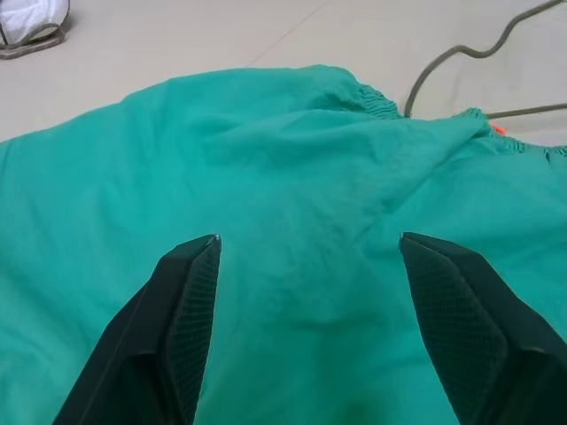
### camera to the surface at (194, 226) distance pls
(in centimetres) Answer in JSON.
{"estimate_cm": 19}

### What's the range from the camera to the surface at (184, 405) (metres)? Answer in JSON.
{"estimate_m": 0.07}

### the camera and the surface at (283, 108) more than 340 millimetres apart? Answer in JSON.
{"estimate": false}

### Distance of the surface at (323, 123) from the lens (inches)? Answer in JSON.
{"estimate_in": 9}

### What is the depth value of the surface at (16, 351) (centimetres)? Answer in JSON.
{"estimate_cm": 15}

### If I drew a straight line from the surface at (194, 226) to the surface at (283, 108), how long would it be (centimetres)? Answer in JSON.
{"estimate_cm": 11}

